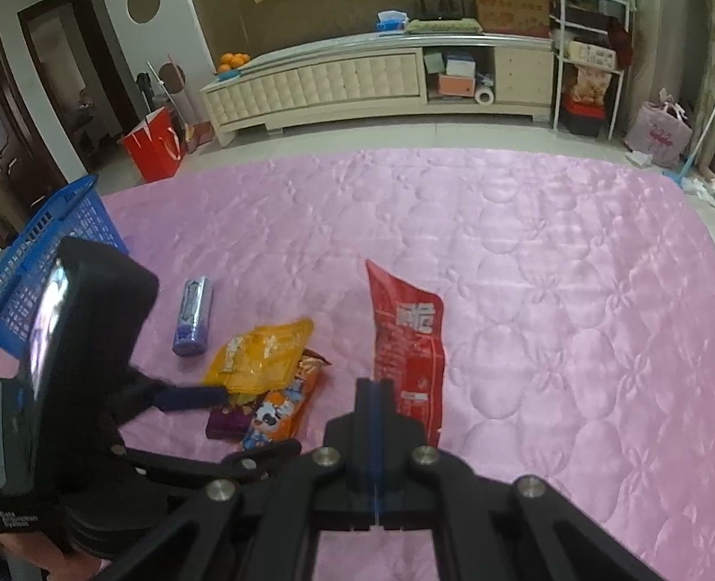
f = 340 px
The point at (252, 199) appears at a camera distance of 0.42 metres.
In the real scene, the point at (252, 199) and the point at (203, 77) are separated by 1.99 metres, point to point.
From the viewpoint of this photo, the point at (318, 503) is 0.07 metres away.
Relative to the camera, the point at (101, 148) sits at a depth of 3.02 metres.
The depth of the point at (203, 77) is 1.71 metres.
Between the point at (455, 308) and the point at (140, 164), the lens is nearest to the point at (455, 308).
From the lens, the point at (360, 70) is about 1.30 metres away.
